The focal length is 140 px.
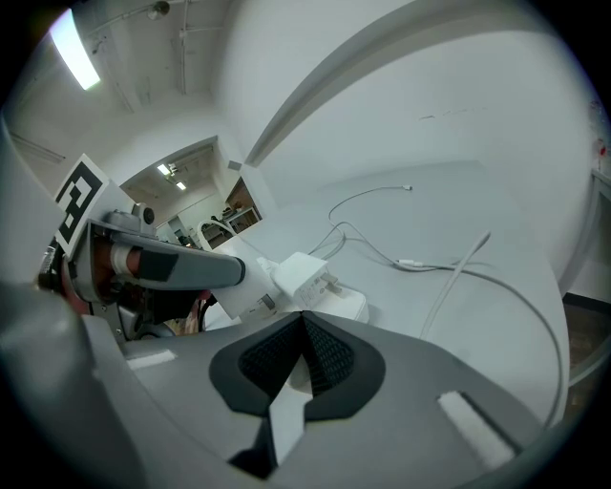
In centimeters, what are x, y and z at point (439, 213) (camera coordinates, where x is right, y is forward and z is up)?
(23.7, 19.9, 5.1)

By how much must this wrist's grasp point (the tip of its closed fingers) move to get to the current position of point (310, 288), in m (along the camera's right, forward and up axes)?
(0.010, 0.014, 0.012)

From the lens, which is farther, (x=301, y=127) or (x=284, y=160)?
(x=284, y=160)

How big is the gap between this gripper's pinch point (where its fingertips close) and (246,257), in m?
0.07

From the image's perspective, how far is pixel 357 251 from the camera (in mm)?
215

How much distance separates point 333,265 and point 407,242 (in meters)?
0.11

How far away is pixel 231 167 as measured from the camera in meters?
2.25

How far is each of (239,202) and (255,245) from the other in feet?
14.26

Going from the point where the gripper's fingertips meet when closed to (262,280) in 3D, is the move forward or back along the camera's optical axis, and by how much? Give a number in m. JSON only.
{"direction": "forward", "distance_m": 0.024}

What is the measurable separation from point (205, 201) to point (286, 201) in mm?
4738

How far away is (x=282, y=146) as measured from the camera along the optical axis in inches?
56.17

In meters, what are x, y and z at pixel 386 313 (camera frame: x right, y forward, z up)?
(0.074, 0.115, -0.067)

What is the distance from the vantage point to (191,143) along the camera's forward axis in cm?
160.6

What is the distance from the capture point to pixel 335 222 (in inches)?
13.99

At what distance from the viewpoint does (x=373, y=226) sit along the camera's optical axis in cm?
25.9

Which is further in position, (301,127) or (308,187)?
(308,187)

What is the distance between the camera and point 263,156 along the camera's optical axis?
1.86 m

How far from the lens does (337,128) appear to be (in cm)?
84.9

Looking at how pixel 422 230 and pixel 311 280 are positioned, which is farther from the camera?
pixel 422 230

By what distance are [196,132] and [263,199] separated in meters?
1.61

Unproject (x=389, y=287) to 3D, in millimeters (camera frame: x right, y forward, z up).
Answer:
(89, 137, -49)

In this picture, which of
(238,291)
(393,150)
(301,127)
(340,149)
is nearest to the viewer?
(238,291)

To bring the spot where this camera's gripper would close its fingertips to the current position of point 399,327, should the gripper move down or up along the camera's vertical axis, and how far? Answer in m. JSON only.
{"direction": "down", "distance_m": 0.019}

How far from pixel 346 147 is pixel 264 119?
882mm

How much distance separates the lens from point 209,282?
0.307ft

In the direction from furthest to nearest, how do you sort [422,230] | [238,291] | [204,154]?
[204,154] → [422,230] → [238,291]

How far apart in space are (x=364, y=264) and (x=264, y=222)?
650mm
